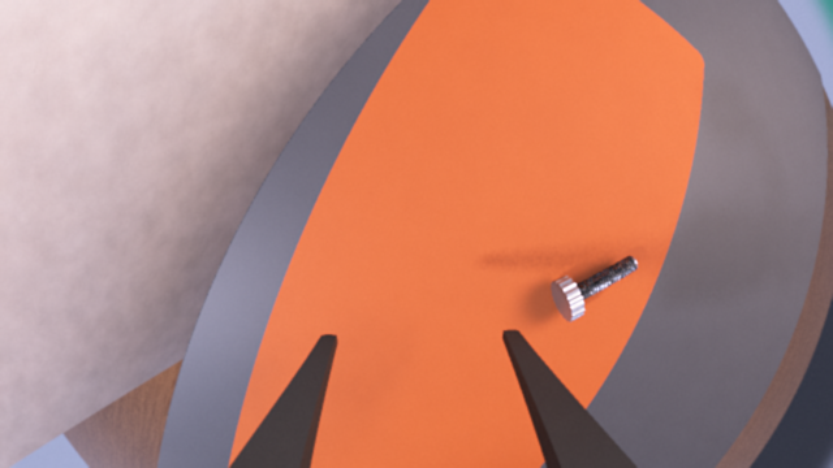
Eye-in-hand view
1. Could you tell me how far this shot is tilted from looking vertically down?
Approx. 3 deg
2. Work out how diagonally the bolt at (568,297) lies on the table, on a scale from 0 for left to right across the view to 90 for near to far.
Approx. 22 deg
